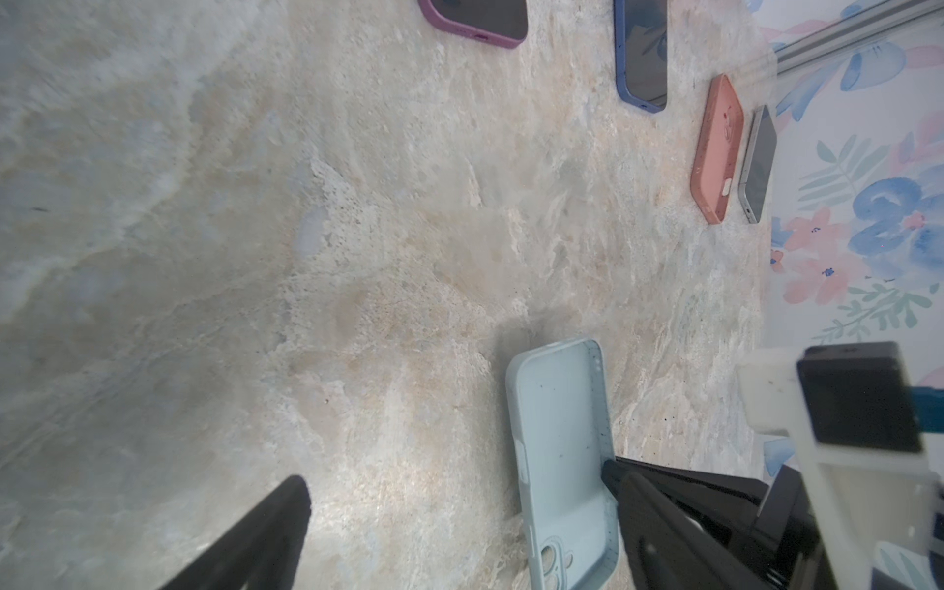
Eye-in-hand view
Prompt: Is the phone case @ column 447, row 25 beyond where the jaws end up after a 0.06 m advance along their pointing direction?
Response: Yes.

